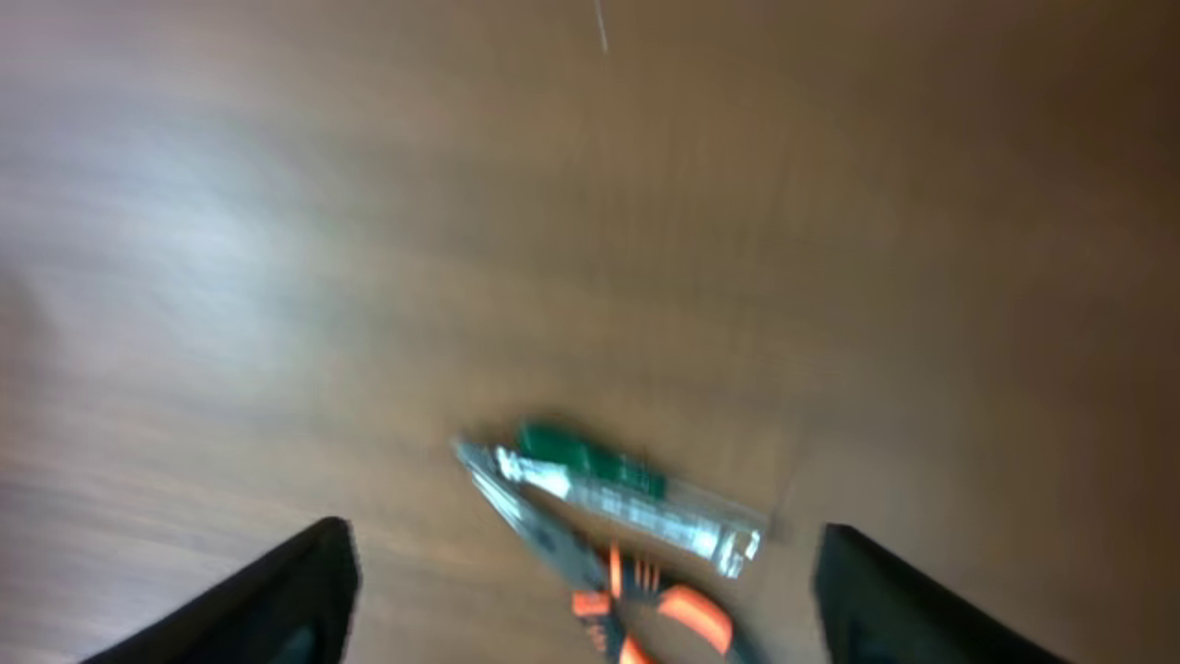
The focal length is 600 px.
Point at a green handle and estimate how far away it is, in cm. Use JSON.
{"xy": [550, 443], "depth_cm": 28.0}
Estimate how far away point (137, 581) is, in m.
0.285
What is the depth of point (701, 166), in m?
0.285
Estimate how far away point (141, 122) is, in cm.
29.0
